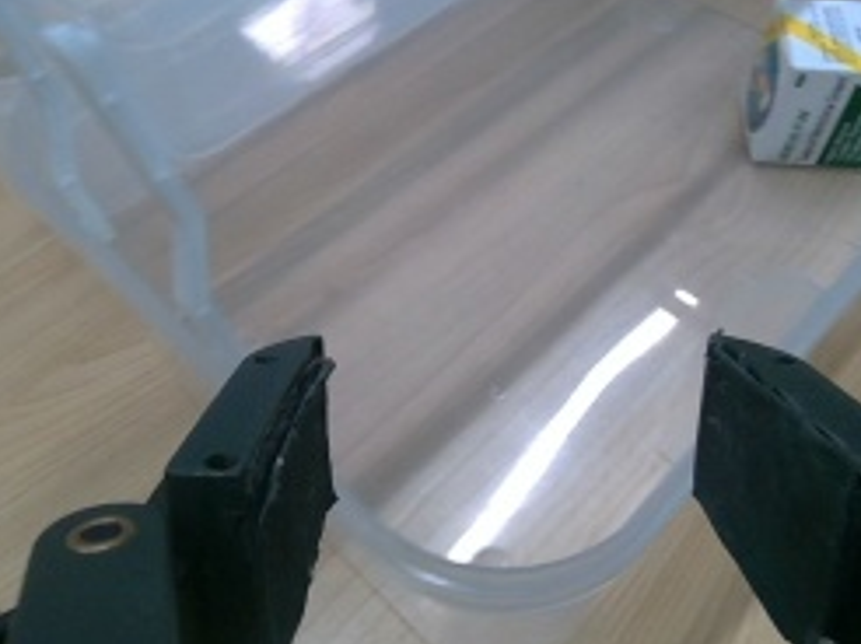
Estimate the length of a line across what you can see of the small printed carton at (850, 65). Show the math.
Physical size ≈ 6.1 cm
Edges: (846, 165), (853, 1)
Apparent size = √((853 − 846)² + (165 − 1)²) = 164 px
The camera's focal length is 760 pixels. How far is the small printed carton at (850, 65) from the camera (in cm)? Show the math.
Depth = focal length × physical size / apparent size = 760 × 6.1 / 164 = 28.3 cm
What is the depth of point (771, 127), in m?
0.293
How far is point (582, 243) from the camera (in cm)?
29.5
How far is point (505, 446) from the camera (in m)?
0.250
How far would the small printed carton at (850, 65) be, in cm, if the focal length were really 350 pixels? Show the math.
Depth = focal length × physical size / apparent size = 350 × 6.1 / 164 = 13.0 cm
